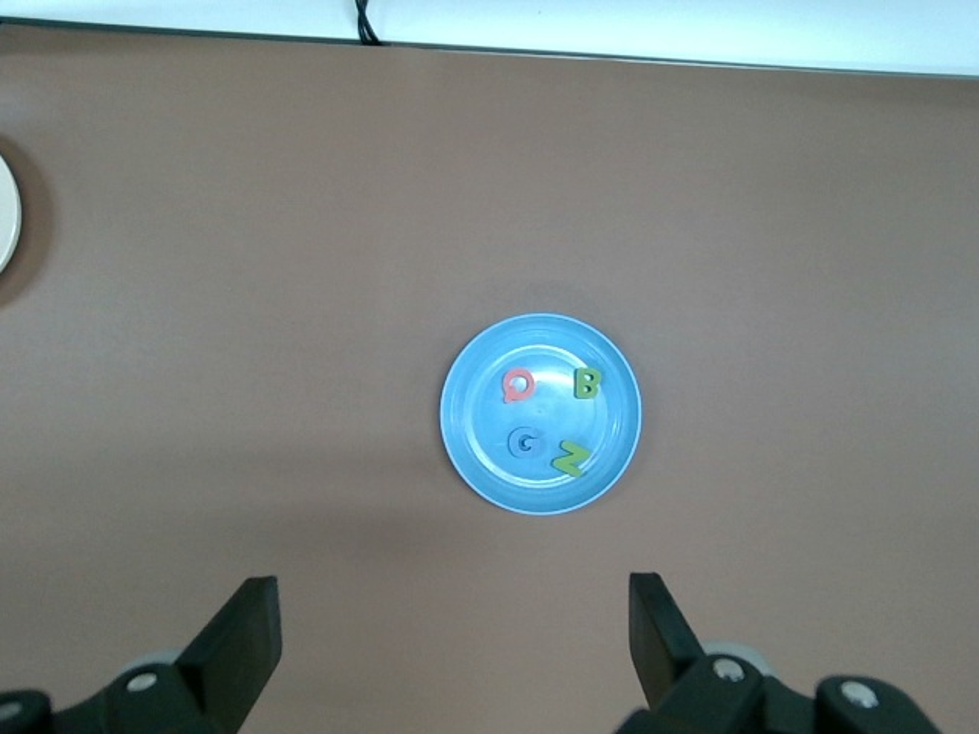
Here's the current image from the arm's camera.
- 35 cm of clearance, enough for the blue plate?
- Yes.
